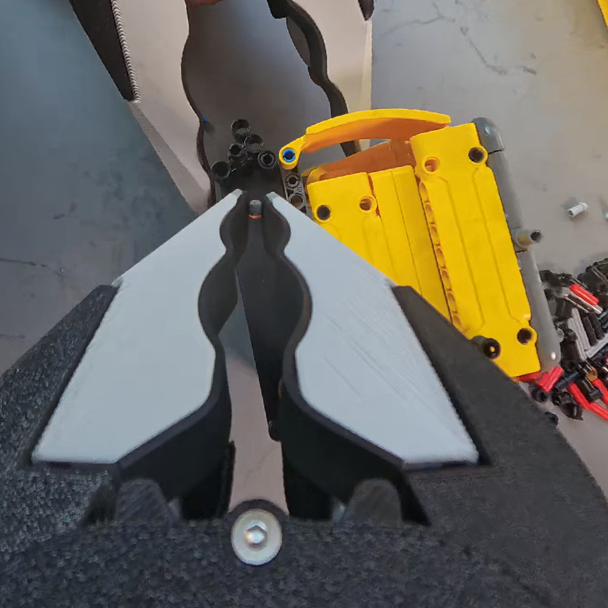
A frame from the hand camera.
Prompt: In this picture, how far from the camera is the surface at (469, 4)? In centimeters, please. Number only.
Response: 25.7

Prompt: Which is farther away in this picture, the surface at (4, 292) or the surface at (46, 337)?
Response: surface at (4, 292)

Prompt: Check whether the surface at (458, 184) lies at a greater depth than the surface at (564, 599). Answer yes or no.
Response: yes

